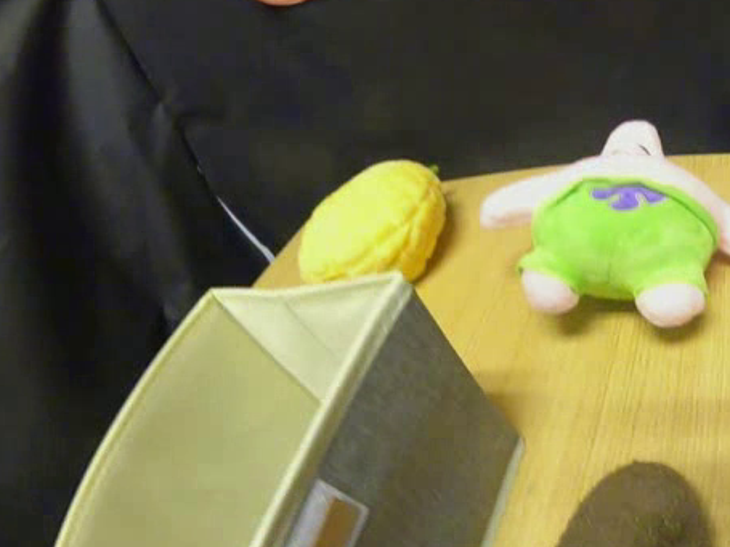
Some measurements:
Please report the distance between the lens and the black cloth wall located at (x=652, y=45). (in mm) Around 505 mm
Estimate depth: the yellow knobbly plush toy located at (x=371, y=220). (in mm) Around 504 mm
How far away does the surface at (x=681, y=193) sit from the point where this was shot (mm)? Around 309 mm
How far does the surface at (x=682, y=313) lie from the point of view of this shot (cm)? Around 29.1 cm
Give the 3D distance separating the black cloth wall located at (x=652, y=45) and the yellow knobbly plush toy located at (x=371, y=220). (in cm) Around 39.8 cm
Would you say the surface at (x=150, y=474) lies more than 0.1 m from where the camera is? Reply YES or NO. YES
